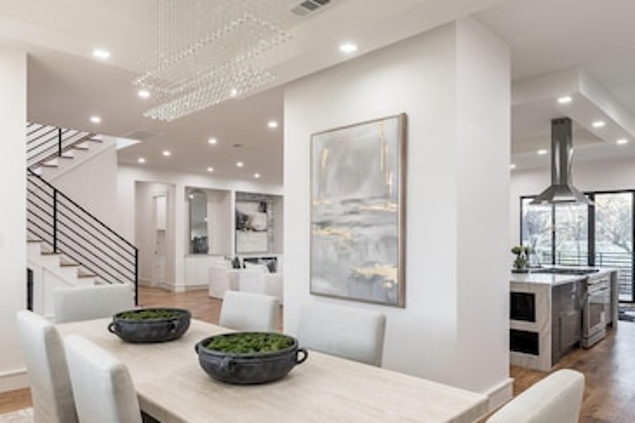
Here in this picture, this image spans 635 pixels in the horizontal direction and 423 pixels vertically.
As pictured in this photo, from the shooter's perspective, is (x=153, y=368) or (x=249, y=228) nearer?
(x=153, y=368)

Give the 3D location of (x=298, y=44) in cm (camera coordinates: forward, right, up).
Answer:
(367, -15, 126)

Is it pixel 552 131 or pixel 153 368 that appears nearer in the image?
pixel 153 368

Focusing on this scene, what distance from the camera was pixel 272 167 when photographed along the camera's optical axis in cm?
1002

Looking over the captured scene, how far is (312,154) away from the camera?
4.11 m

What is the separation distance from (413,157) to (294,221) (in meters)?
1.33

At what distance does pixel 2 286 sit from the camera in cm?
356

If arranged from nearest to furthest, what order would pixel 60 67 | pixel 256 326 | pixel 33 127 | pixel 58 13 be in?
pixel 256 326
pixel 58 13
pixel 60 67
pixel 33 127

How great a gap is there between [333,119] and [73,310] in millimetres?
2449

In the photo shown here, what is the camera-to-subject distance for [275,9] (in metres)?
3.36

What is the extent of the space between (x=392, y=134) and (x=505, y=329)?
68.4 inches

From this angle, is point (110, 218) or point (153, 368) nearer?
point (153, 368)

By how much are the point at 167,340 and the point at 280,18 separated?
2.42 m

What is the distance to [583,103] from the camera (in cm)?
455

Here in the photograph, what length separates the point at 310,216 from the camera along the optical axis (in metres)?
4.11

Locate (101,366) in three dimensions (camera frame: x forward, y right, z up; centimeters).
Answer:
(132, -62, -45)

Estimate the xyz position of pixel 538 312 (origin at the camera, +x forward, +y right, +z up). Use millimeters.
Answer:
(4560, 2119, -978)

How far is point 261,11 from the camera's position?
333 centimetres

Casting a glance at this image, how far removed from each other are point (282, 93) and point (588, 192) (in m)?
7.23

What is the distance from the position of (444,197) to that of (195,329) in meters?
1.83

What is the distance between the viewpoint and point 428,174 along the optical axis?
3.33 metres

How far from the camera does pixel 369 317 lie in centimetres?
230

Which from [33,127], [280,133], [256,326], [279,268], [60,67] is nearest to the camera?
[256,326]
